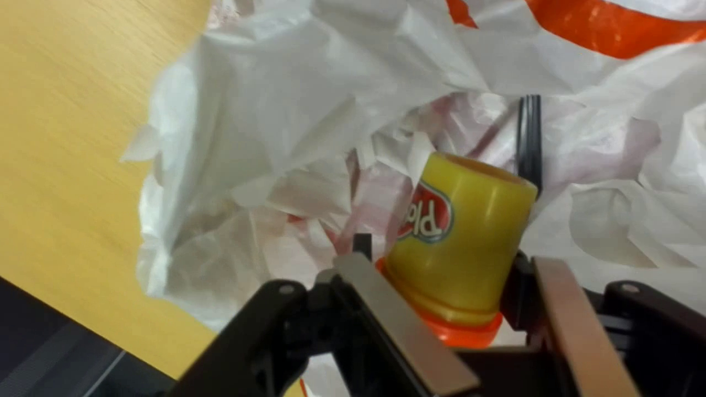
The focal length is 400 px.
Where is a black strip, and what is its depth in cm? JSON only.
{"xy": [529, 144], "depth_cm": 23.8}
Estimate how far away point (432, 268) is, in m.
0.14
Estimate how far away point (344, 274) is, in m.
0.12
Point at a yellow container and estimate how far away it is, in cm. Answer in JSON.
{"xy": [469, 232], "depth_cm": 12.9}
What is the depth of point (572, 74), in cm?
18.7
